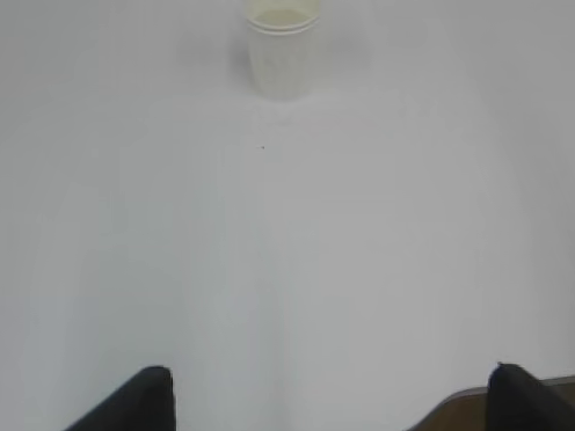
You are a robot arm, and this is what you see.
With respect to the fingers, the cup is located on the left.
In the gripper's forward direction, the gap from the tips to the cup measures 409 millimetres.
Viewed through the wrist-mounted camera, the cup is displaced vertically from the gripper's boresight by 62 millimetres up.
